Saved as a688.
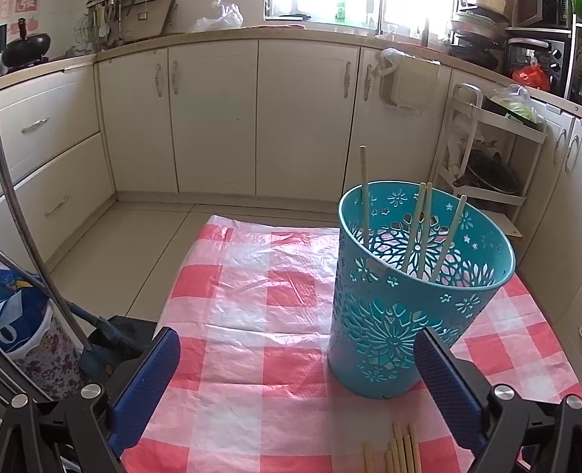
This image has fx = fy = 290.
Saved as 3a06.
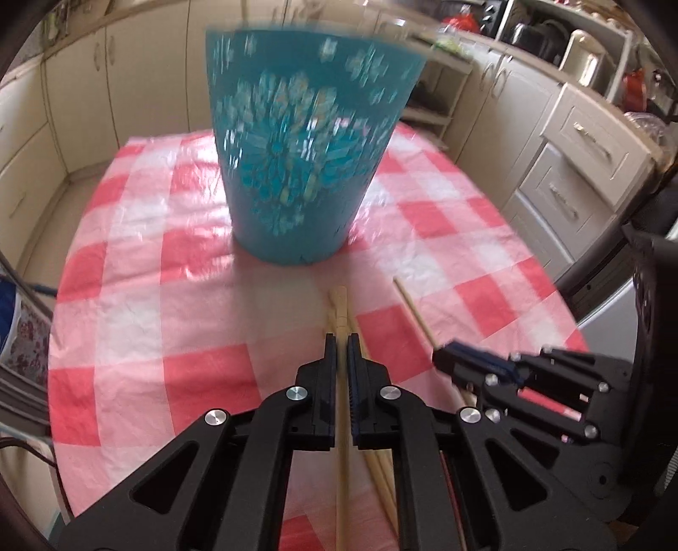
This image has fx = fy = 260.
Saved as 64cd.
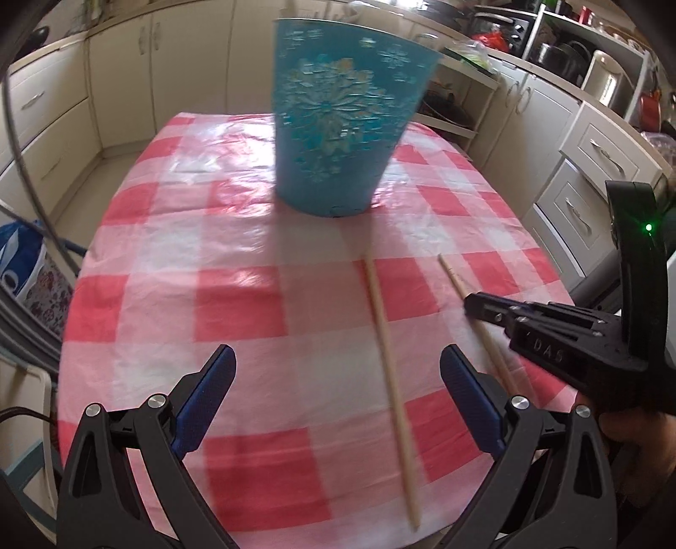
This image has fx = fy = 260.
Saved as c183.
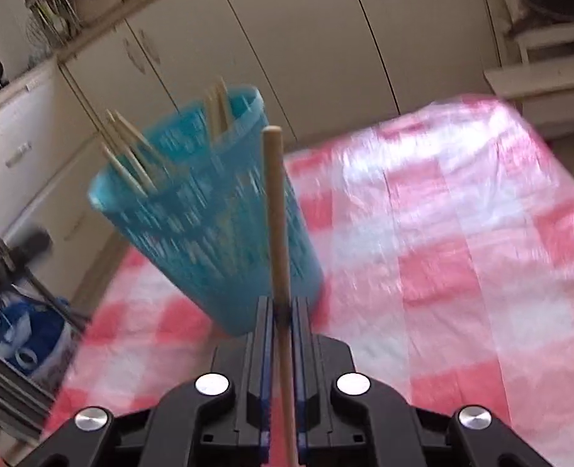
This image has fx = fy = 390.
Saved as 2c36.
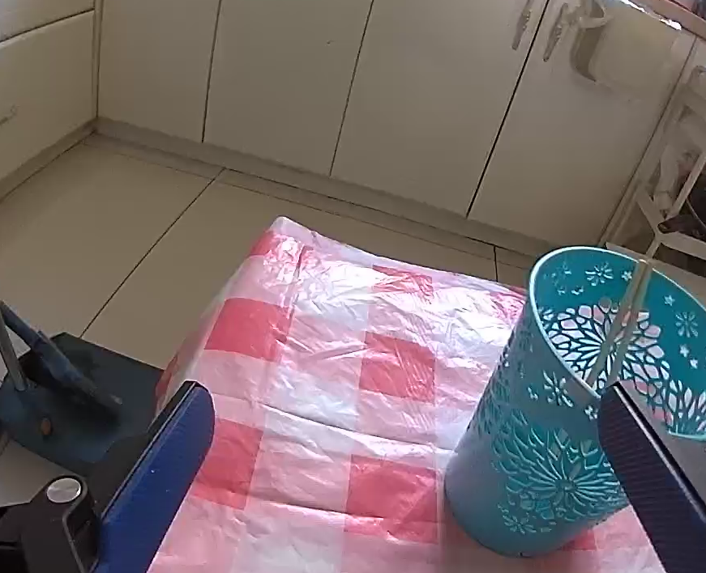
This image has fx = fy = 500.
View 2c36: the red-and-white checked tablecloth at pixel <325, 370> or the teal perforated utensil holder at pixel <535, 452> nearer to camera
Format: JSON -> {"answer": "teal perforated utensil holder"}
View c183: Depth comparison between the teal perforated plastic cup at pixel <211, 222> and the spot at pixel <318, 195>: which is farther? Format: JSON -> {"answer": "spot at pixel <318, 195>"}
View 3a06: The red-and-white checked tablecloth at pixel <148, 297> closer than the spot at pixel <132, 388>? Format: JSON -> {"answer": false}
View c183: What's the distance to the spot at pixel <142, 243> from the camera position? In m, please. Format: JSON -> {"answer_m": 0.233}
